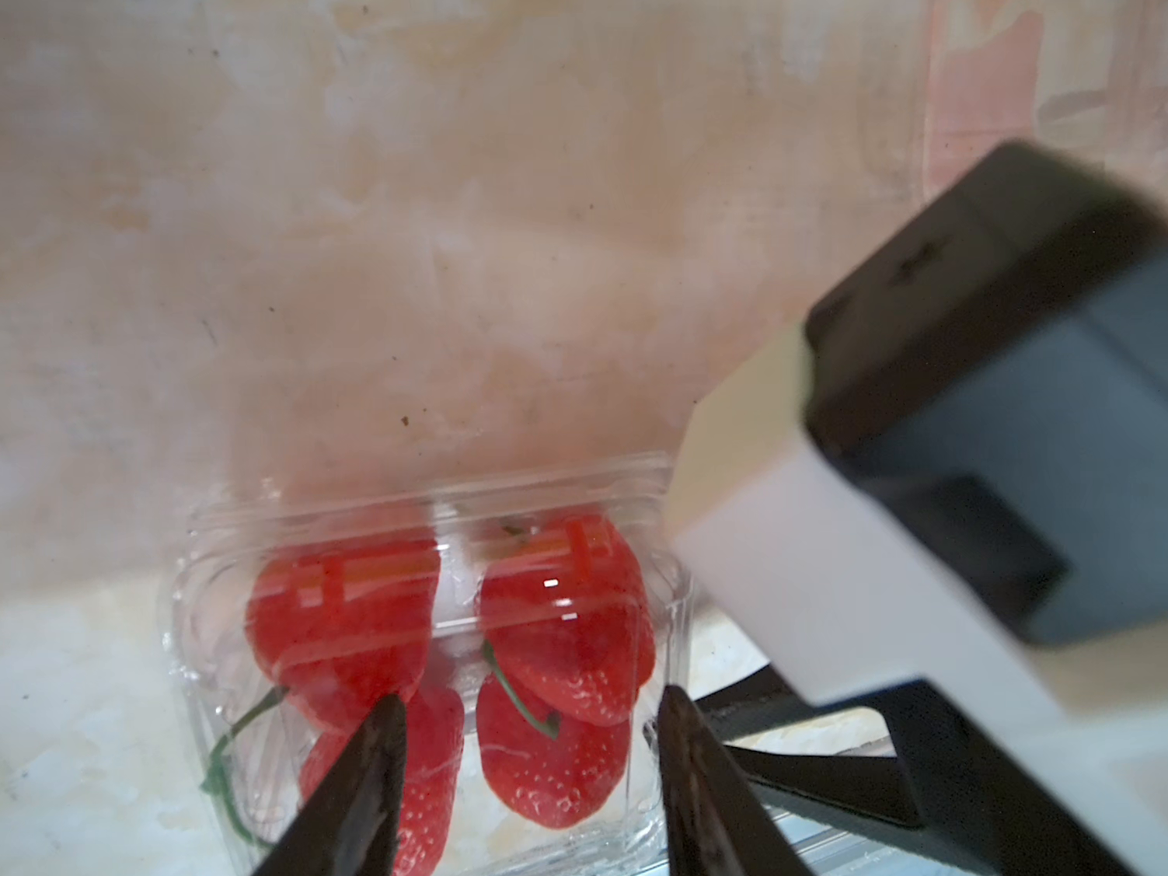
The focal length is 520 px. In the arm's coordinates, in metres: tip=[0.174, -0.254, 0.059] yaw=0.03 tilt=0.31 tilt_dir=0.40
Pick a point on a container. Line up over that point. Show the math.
Container: pixel (473, 542)
Spot straight below the gripper: (475, 565)
Error right in the image ~ -0.001 m
Error up in the image ~ 0.006 m
Image right, in the arm's axes = (cos(yaw), sin(yaw)) = (cos(0.03), sin(0.03)) = (1.000, 0.030)
Image up, in the arm's axes = (-sin(yaw), cos(yaw)) = (-0.030, 1.000)
Move = error right * image right + error up * image up = -0.001 * (1.000, 0.030) + 0.006 * (-0.030, 1.000) = (-0.001, 0.006) m
Goal = tip + move = (0.174, -0.254) + (-0.001, 0.006) = (0.173, -0.248) m
Length of the move = sqrt((-0.001)**2 + 0.006**2) = 0.006 m
Lined up to begin with (within 0.02 m)? 0.006 < 0.02, so yes
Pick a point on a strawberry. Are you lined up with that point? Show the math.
Strawberry: pixel (421, 830)
Spot straight below the gripper: (475, 565)
Error right in the image ~ -0.021 m
Error up in the image ~ -0.032 m
Image right, in the arm's axes = (cos(yaw), sin(yaw)) = (cos(0.03), sin(0.03)) = (1.000, 0.030)
Image up, in the arm's axes = (-sin(yaw), cos(yaw)) = (-0.030, 1.000)
Move = error right * image right + error up * image up = -0.021 * (1.000, 0.030) + (-0.032) * (-0.030, 1.000) = (-0.020, -0.033) m
Goal = tip + move = (0.174, -0.254) + (-0.020, -0.033) = (0.154, -0.287) m
Length of the move = sqrt((-0.020)**2 + (-0.033)**2) = 0.039 m
Lined up (within 0.02 m)? 0.039 >= 0.02, so no
